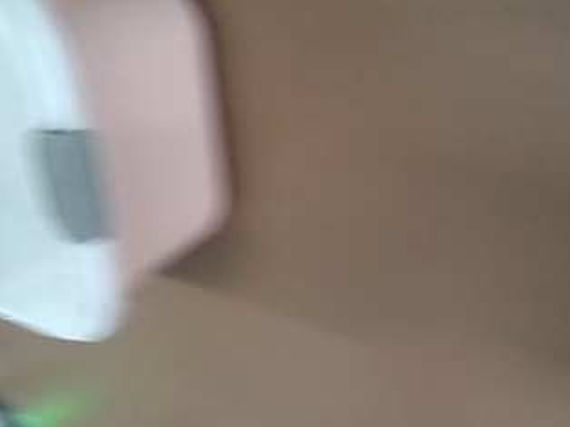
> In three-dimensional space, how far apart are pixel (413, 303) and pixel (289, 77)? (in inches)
~6.7 inches
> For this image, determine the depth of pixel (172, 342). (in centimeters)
I'd say 66.5 centimeters.
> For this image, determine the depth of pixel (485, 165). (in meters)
Its depth is about 0.408 meters.
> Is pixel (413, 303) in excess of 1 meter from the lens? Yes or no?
No
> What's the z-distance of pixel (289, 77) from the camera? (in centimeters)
Somewhere near 47.2 centimeters.
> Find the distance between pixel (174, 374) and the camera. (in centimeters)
Looks like 68.3 centimeters.
